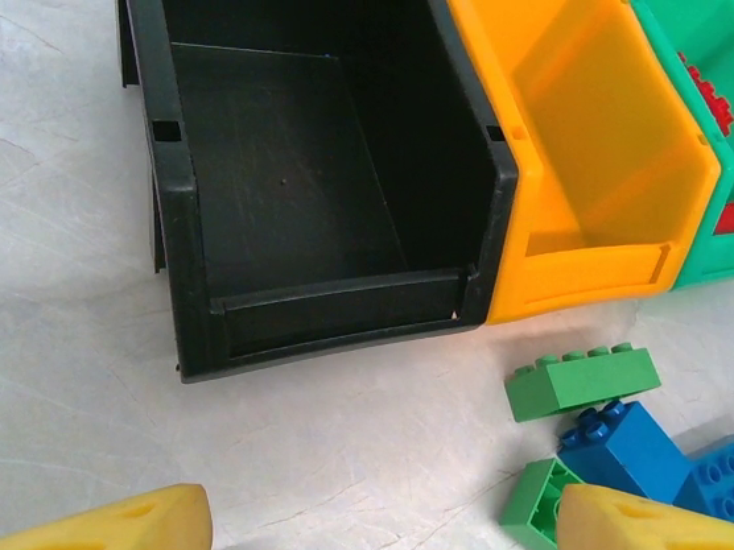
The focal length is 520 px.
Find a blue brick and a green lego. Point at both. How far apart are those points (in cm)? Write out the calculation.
Blue brick: pixel (618, 449), depth ~ 21.8 cm
Green lego: pixel (548, 388), depth ~ 21.9 cm
Offset in the image plane ~ 3.9 cm
Depth offset = 21.9 - 21.8 = 0.1 cm
Total distance = sqrt(offset in the image plane**2 + depth offset**2) = sqrt(3.9**2 + 0.1**2) = 3.9 cm
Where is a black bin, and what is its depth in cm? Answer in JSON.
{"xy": [337, 172], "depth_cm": 25.1}
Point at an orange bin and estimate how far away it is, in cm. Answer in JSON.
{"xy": [618, 165], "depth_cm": 27.5}
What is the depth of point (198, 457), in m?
0.18
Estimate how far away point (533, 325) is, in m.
0.27
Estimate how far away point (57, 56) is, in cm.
22.2
